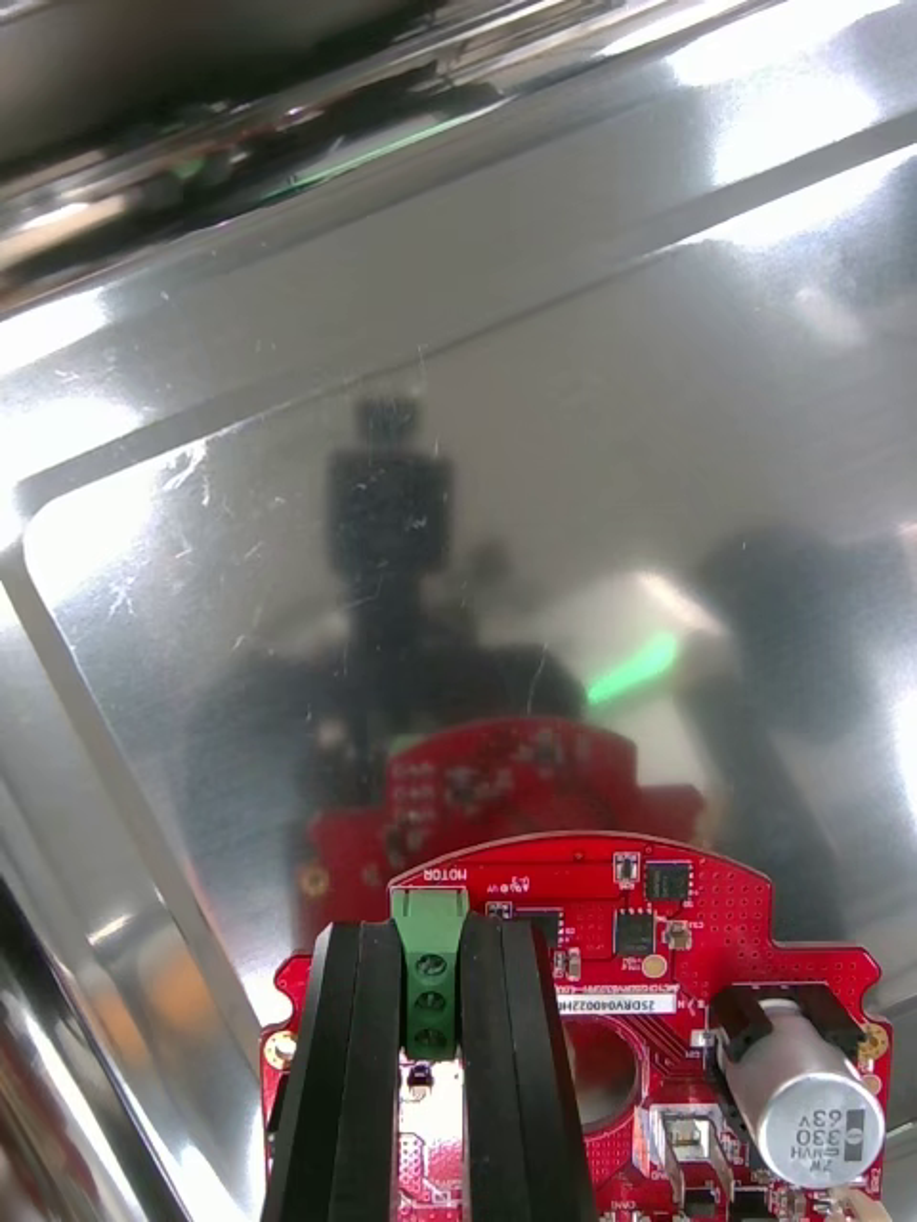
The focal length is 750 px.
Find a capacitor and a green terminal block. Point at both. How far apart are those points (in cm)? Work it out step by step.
Capacitor: pixel (801, 1104), depth: about 10.1 cm
Green terminal block: pixel (428, 930), depth: about 10.7 cm
Offset in the image plane: about 5.5 cm
Depth offset = 10.7 - 10.1 = 0.6 cm
Distance = sqrt(offset in the image plane^2 + depth offset^2) = sqrt(5.5^2 + 0.6^2) = 5.5 cm
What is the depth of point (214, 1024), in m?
0.133
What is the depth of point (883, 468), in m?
0.128
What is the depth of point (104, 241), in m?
0.114
